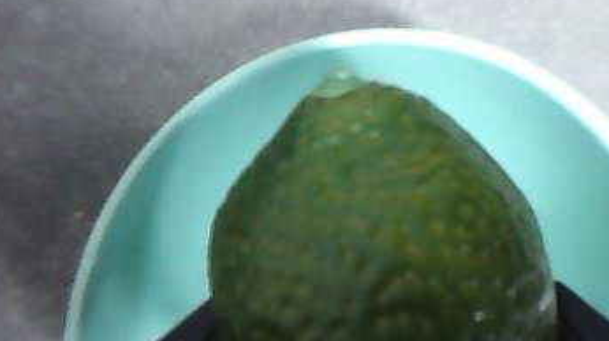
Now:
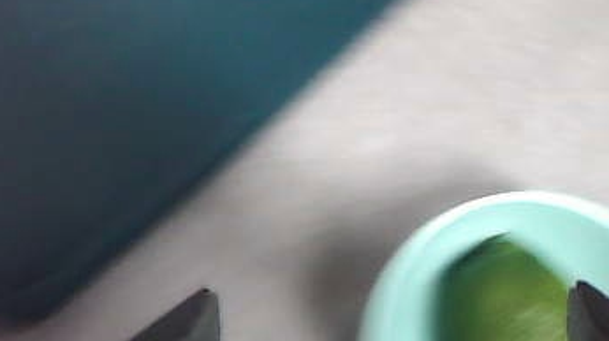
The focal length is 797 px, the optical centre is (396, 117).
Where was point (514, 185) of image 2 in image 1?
[368, 2]
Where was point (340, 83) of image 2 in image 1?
out of view
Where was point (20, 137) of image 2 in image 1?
out of view
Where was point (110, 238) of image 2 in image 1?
out of view
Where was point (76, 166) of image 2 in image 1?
out of view
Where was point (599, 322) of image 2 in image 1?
on the gripper
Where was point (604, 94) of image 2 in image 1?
out of view
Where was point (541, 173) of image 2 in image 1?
out of view
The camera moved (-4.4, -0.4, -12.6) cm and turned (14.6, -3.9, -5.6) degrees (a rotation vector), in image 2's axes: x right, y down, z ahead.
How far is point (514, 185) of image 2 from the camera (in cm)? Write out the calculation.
In image 1: (368, 2)
Lens distortion: small
Corrected for the turn = (368, 2) rotated by (-14.6, 3.9, 5.6) degrees = (424, 206)
Shift in x = 424 - 514 = -90 px
Pixels from centre = 424 - 396 = 28 px
Depth = (focal length · move right - pixels from centre · move ahead) / shift = (797 · (-4.4) - 28 · (-12.6)) / (-90) = (-3506.8 - (-352.8)) / (-90) = -3154 / (-90) = 35.0 cm
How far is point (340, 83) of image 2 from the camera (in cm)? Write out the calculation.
In image 1: out of view, so can't triangulate
Depth by eye ≈ 35.7 cm
